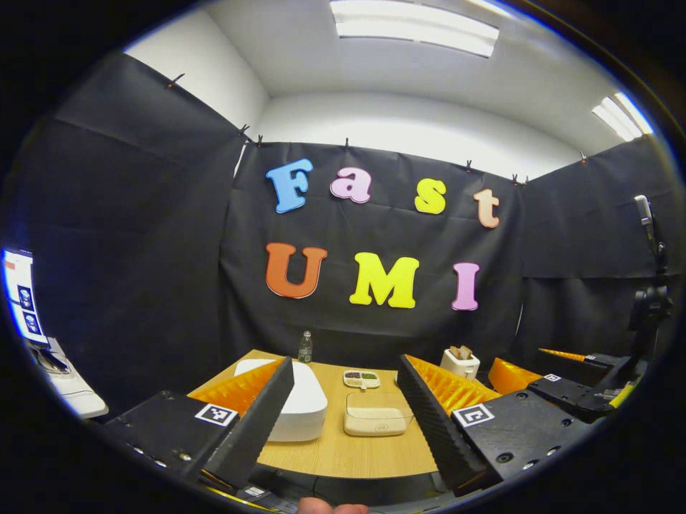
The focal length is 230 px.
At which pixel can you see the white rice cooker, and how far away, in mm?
[306, 407], 404 mm

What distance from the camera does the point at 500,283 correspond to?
981mm

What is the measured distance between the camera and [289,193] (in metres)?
1.135

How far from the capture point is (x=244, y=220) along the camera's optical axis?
43.22 inches

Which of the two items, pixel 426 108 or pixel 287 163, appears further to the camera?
pixel 426 108

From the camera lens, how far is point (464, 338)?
38.87 inches

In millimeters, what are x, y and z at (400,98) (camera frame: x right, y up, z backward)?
(513, 1697, -1593)

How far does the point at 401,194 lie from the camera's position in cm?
113.9

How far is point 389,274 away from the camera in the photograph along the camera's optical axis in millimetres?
1107

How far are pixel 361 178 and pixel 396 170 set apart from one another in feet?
0.672

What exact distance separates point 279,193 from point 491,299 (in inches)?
50.54

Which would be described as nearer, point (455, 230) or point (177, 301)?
point (177, 301)

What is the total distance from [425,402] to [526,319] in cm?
121.6

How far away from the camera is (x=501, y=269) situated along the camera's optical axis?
991 mm

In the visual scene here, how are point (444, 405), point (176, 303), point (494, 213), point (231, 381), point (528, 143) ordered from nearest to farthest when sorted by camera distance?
point (444, 405), point (231, 381), point (176, 303), point (494, 213), point (528, 143)

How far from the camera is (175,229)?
0.784 m

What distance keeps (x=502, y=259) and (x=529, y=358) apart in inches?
25.31

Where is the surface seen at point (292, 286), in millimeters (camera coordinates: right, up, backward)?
(-248, -164, -1090)
